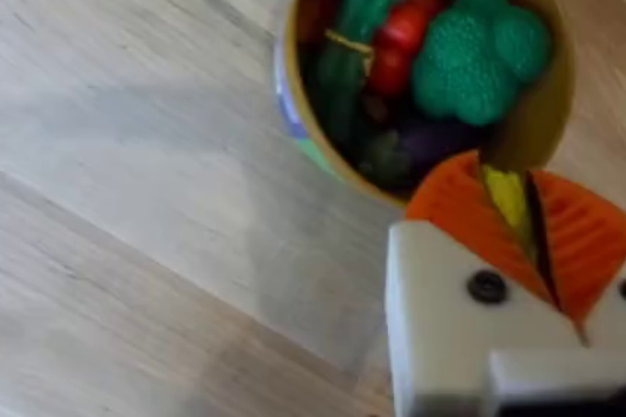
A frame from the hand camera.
Using depth, how far is the dark screw at (488, 291) from the vegetable at (481, 59)? Answer in mm.
150 mm.
Not the length, the width: how wide is the vegetable at (481, 59)? Answer in mm.
65 mm.
Quick one: depth of the dark screw at (488, 291)? Answer in mm.
116 mm.
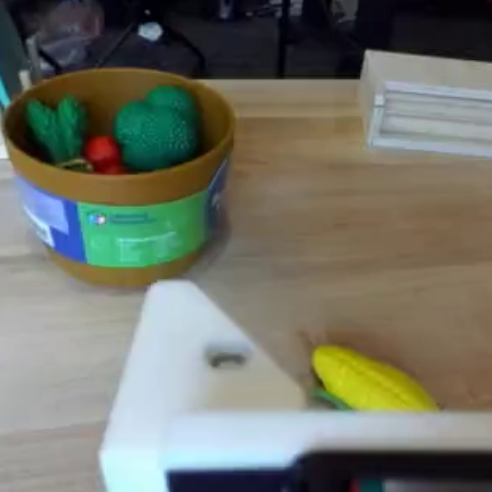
Using depth, how far is the yellow vegetable at (364, 381) from the bucket at (124, 224)? Answer in mm.
161 mm.
Not the length, the width: how wide is the bucket? Answer in mm.
118 mm.
Quick one: depth of the yellow vegetable? Answer in mm.
308 mm.
